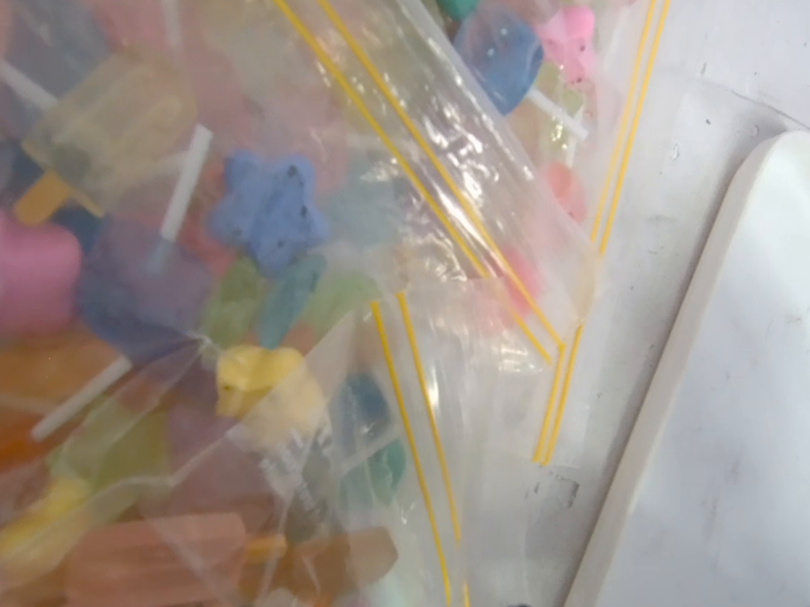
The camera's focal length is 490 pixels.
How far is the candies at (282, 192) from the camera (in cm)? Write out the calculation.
Real size ≈ 2.1 cm
Edge pixels: (237, 248), (307, 161)
Apparent size = √((307 - 237)² + (248 - 161)²) = 112 px
Distance = focal length × real size / apparent size = 490 × 2.1 / 112 = 9.2 cm
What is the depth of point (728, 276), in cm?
19.6
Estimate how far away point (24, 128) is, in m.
0.077
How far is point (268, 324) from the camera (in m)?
0.100
